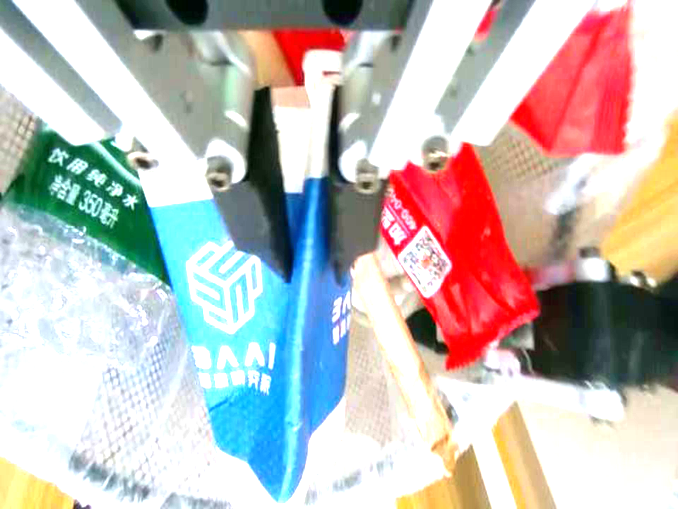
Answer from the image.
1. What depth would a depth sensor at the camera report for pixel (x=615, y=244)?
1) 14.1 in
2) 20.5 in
2
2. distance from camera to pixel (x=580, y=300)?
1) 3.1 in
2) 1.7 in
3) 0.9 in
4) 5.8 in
4
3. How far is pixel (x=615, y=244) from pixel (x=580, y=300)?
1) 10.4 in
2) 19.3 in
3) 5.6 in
2
